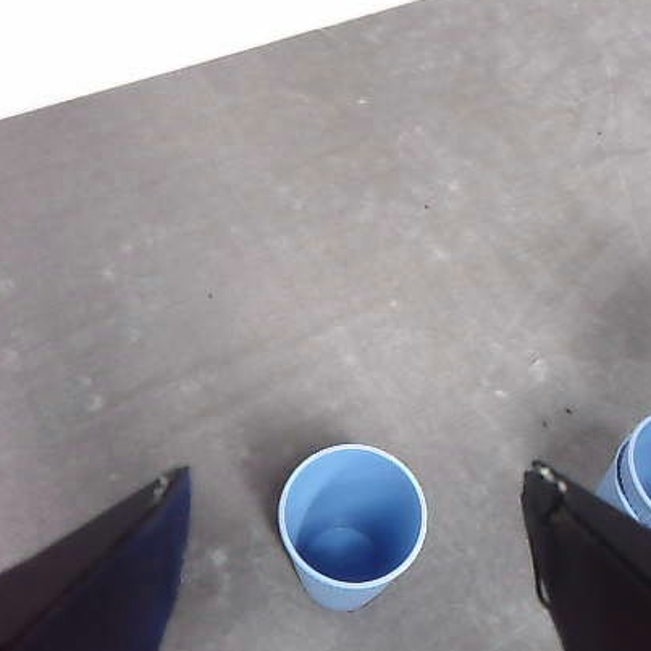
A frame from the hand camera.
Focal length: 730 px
Input: Please give the three-axis offset from the jaws to the single cup located at column 351, row 525. Answer in cm. Return JSON. Count right and down and forward as positive.
Output: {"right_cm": -0.6, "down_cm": 22.6, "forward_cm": 31.5}
